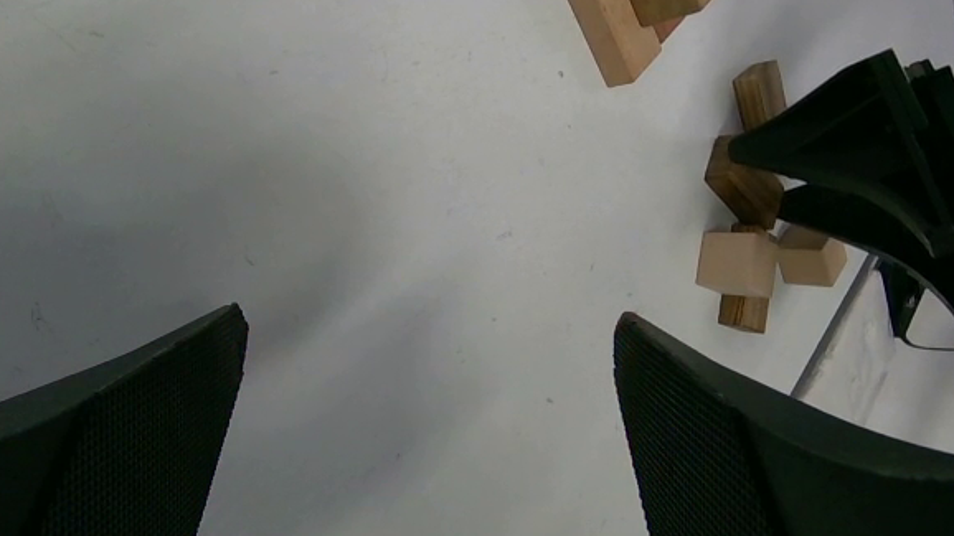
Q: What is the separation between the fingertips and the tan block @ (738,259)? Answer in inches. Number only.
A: 9.7
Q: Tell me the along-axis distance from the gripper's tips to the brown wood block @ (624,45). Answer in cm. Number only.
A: 17.2
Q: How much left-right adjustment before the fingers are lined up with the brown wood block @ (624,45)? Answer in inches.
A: right by 3.2
